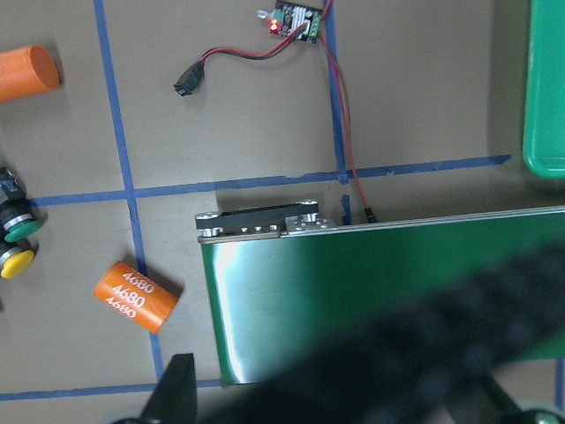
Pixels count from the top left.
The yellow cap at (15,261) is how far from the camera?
From the viewpoint of this photo, the yellow cap at (15,261) is 44.9 cm away.
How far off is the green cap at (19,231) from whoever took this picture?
From where the picture was taken, the green cap at (19,231) is about 44.4 cm away.
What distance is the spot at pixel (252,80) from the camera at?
Measured from the camera, the spot at pixel (252,80) is 43.4 cm away.
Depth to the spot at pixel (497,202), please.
The distance from the camera to the spot at pixel (497,202) is 45.6 cm.
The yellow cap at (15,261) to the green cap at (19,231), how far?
The distance separating the yellow cap at (15,261) and the green cap at (19,231) is roughly 3.4 cm.
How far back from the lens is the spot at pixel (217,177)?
Relative to the camera, the spot at pixel (217,177) sits at a depth of 45.3 cm.
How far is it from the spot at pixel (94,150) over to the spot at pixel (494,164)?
The distance of the spot at pixel (94,150) from the spot at pixel (494,164) is about 44.1 cm.
